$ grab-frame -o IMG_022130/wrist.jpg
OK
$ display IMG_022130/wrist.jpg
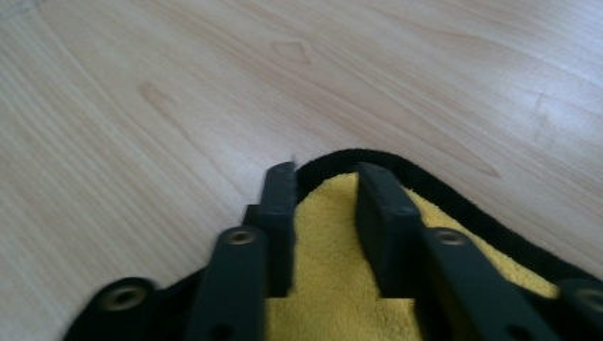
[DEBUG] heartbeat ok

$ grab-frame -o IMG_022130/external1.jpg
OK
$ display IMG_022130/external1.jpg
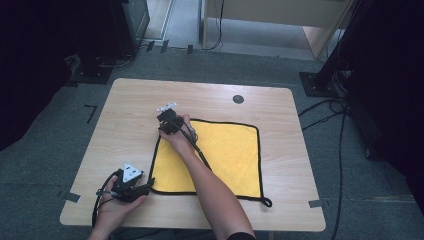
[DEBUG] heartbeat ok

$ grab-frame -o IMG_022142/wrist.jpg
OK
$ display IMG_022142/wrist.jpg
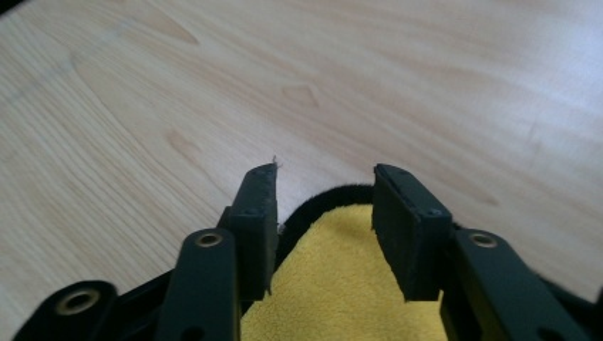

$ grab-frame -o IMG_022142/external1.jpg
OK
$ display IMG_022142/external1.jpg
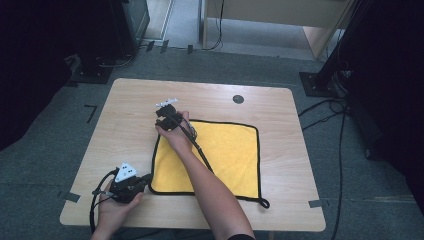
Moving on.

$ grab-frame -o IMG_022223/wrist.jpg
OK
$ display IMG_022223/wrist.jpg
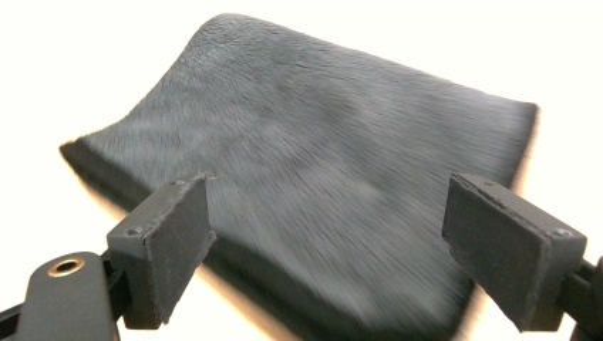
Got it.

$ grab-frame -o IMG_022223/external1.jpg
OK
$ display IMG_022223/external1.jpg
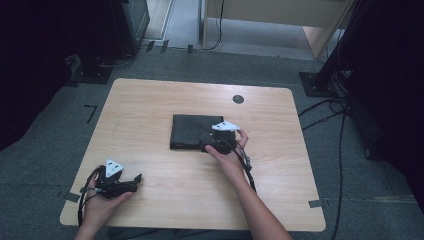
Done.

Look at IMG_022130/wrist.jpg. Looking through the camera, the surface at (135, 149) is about 0.126 meters away.
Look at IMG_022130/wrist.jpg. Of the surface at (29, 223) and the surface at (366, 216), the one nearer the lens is the surface at (366, 216).
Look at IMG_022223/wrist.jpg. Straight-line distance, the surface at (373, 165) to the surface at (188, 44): 0.194 meters.
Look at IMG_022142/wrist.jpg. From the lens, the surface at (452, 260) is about 0.069 meters away.
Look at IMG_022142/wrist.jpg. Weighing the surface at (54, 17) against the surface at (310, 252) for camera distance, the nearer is the surface at (310, 252).
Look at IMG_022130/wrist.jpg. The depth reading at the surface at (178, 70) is 0.144 meters.
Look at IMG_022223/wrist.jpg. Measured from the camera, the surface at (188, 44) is 0.266 meters away.
